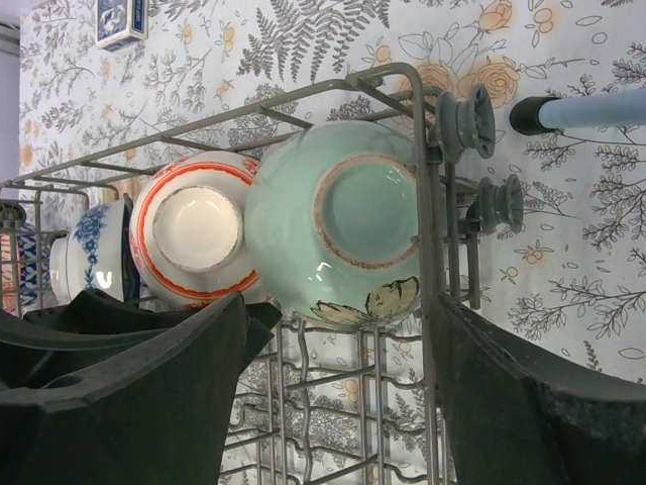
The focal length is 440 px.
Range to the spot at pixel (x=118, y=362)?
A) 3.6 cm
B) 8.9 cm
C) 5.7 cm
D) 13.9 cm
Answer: B)
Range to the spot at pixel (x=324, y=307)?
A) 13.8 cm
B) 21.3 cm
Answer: B)
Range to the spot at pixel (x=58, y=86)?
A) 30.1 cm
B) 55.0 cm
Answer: B)
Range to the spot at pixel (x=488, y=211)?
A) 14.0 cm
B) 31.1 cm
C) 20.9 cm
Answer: C)
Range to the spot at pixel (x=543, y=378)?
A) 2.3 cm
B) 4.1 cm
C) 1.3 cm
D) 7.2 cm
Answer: D)
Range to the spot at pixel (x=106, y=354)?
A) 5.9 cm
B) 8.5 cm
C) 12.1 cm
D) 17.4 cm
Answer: D)
